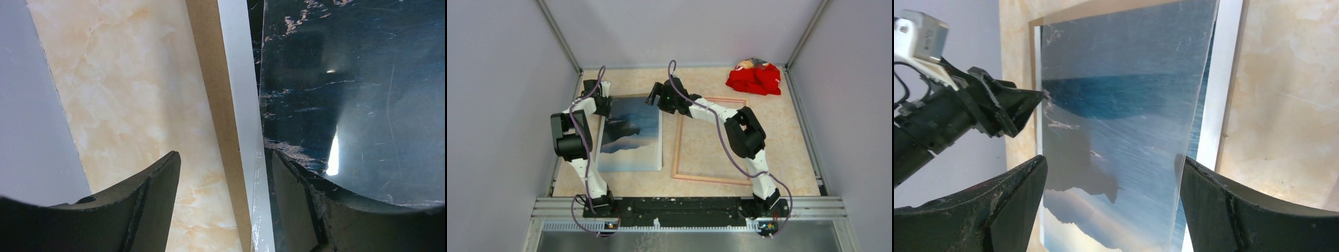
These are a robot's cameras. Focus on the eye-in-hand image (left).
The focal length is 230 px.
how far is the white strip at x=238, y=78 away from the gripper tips approx. 0.050 m
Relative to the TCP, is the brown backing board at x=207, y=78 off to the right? no
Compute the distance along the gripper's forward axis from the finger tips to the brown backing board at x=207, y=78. approx. 0.040 m
